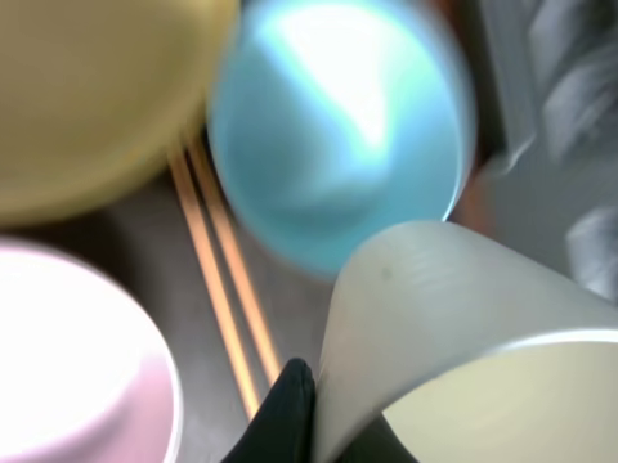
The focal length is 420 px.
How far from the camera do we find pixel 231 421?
20.0 cm

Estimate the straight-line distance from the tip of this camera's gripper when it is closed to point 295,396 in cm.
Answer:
2.2

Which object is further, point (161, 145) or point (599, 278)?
point (599, 278)

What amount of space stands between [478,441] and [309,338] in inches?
4.28

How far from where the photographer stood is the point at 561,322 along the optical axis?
0.065 metres

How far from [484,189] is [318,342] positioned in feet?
0.464

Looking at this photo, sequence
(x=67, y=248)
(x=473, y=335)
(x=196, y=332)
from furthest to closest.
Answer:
1. (x=196, y=332)
2. (x=67, y=248)
3. (x=473, y=335)

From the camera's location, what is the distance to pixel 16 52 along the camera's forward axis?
0.525 ft

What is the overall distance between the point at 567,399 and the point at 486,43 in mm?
200

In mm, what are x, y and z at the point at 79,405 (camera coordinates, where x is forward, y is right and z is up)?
(174, -96, -73)

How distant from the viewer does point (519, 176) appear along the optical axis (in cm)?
24.3

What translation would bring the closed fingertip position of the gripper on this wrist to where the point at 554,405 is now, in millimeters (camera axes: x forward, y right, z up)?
(14, 65, -12)

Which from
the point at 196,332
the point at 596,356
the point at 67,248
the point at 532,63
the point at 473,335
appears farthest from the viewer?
the point at 532,63

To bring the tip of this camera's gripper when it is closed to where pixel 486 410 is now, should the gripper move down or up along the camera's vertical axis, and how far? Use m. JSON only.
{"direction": "down", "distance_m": 0.018}

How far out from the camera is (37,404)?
168 millimetres

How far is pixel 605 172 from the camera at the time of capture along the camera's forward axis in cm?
20.2

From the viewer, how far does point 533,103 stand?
8.76 inches

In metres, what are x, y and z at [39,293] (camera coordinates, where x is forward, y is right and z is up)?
(0.167, -0.108, -0.025)

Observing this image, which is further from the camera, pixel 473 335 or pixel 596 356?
pixel 596 356

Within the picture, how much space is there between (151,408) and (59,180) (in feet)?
0.345

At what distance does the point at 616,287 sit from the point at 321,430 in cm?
22.7

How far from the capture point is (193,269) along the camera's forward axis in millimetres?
190

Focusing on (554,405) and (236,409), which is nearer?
(554,405)

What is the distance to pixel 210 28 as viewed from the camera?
0.551ft

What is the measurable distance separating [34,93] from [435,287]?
0.548 feet

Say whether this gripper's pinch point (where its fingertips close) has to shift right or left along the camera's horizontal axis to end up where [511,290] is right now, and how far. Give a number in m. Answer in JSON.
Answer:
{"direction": "right", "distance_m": 0.039}

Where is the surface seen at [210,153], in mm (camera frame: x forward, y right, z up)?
(190, -44, 35)
